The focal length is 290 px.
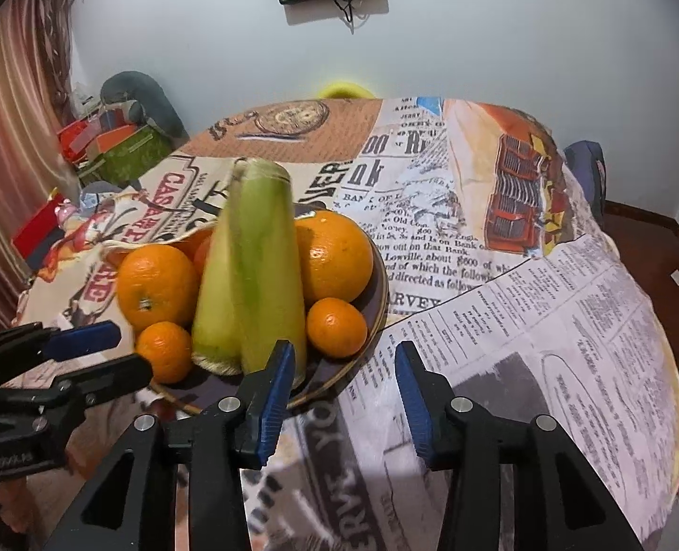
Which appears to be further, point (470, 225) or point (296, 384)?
point (470, 225)

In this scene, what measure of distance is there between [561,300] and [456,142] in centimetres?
23.4

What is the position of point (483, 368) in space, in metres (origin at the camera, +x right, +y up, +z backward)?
(0.085, -0.055, -0.152)

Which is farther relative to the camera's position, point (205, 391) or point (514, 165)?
point (514, 165)

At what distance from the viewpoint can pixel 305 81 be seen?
1058 millimetres

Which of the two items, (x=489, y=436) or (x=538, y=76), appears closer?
(x=489, y=436)

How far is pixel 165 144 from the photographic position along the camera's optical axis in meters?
1.299

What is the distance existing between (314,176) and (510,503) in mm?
369

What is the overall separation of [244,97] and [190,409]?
141.6 cm

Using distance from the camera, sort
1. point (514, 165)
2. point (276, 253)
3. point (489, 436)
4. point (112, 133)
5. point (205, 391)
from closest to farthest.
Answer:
point (489, 436) < point (276, 253) < point (205, 391) < point (514, 165) < point (112, 133)

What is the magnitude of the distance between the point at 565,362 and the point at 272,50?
1.386m

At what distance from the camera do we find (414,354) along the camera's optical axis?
106 millimetres

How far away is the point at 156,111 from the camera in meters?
1.111

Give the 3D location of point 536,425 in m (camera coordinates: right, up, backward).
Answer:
(0.055, -0.042, -0.060)

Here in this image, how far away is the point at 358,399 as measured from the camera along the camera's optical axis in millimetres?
154

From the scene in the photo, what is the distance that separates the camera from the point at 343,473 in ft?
0.422

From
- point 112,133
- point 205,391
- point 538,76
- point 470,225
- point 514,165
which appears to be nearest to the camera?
point 205,391

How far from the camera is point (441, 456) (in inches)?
2.45

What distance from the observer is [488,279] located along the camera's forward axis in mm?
192

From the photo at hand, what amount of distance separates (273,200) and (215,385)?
11.6 cm

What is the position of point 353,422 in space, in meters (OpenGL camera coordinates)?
(0.008, -0.081, -0.147)

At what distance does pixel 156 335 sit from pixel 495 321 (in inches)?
8.26

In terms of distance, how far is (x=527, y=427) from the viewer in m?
0.064
